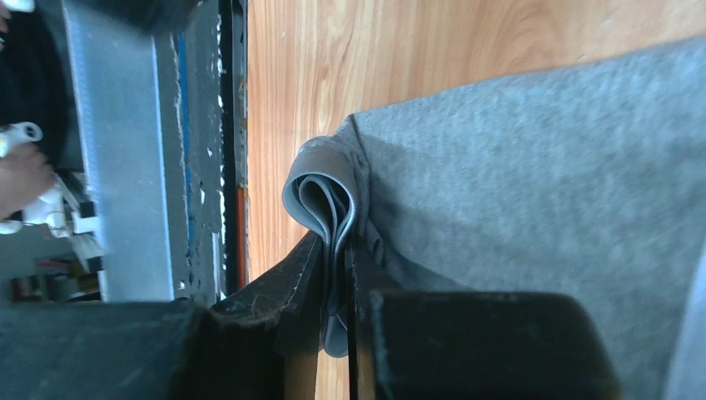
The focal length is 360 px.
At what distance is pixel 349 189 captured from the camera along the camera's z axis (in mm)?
126

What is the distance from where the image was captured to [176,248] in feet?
1.15

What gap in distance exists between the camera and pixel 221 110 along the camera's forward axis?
256 mm

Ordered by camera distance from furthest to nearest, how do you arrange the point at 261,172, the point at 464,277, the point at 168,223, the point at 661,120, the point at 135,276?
the point at 135,276, the point at 168,223, the point at 261,172, the point at 464,277, the point at 661,120

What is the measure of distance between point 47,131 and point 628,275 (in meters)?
0.95

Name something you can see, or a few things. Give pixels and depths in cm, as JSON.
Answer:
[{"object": "fabric", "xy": [533, 158], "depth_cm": 11.0}]

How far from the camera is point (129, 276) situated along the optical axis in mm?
525

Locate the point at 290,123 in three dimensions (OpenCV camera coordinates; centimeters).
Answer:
(-3.2, -4.1, 19.7)

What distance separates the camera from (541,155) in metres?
0.11

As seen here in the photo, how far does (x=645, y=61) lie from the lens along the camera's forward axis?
89mm

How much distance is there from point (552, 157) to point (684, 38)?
0.126 feet

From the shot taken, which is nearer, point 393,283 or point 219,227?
point 393,283

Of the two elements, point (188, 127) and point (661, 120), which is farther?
point (188, 127)

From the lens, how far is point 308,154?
0.14m

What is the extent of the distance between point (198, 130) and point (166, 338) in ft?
0.92

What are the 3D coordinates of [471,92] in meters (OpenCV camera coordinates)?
(0.041, -0.036, 0.121)

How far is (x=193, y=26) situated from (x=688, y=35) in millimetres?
284

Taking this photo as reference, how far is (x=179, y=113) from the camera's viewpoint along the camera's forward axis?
0.30 m
